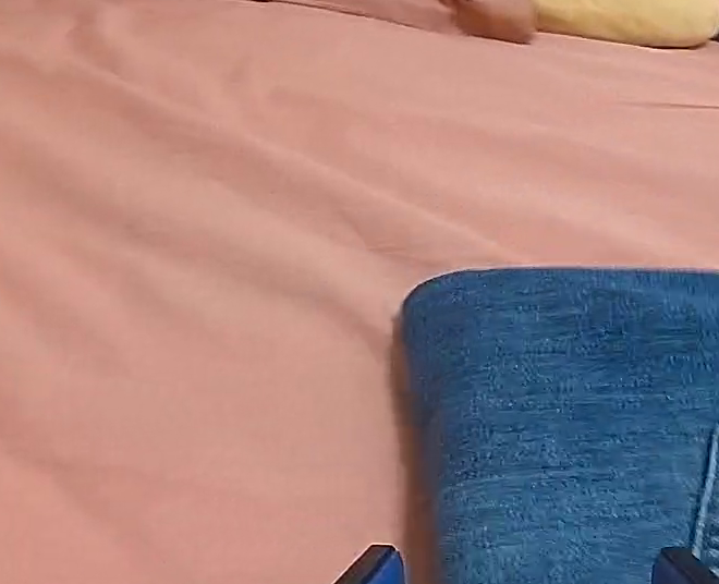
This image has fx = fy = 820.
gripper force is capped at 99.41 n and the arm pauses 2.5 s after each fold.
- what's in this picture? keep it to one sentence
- a folded piece of blue denim lies on a wrinkled peachy-pink sheet, with something yellow at the top edge and two gripper tips at the bottom.
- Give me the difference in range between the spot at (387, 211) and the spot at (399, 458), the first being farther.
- 0.093 metres
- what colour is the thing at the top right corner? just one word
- yellow
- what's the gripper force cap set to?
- the gripper force is capped at 99.41 n.
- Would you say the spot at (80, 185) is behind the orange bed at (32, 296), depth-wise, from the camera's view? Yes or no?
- yes
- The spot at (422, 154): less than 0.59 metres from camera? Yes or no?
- yes
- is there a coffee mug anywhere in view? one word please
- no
